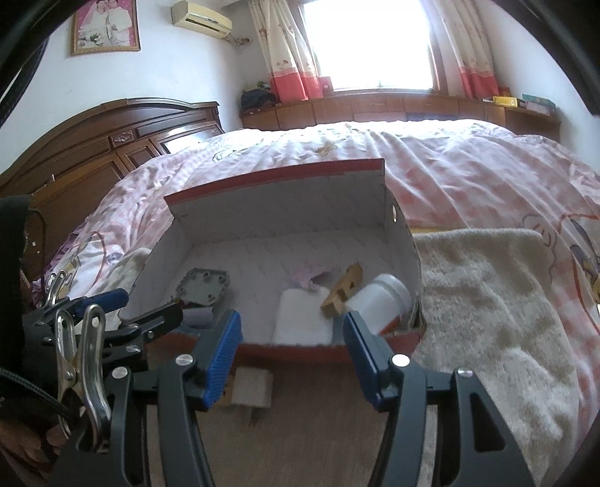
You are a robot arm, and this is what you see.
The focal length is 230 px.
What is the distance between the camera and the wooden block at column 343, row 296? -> 0.167 metres.
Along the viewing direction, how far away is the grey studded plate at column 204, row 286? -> 0.232 metres.
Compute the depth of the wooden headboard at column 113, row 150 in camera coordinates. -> 0.851 metres.
